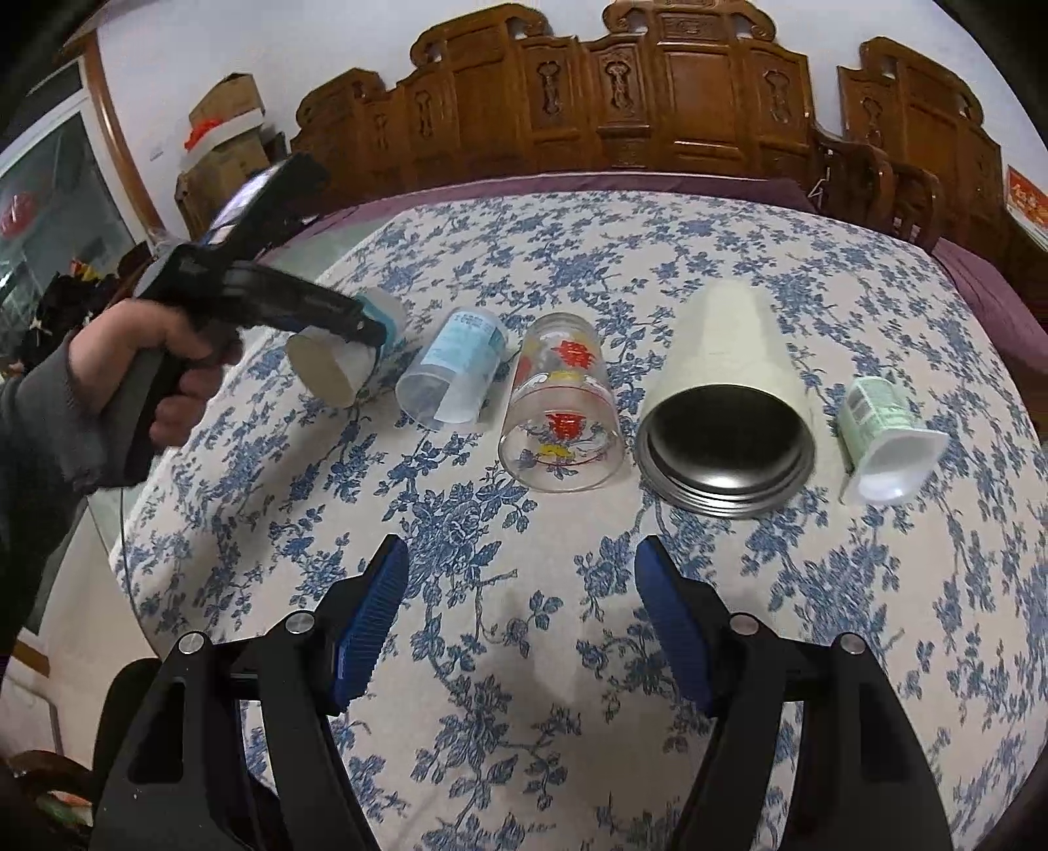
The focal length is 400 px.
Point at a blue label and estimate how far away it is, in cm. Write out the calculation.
Pixel: (471, 341)
Endpoints: (438, 335), (501, 352)
Span in pixels = √((501 − 438)² + (352 − 335)²) = 65 px
Physical span ≈ 4.6 cm
Depth = focal length × physical span / span in pixels = 400 × 4.6 / 65 = 28.3 cm
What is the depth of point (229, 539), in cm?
26.1
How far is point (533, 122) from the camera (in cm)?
100.1
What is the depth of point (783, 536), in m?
0.185
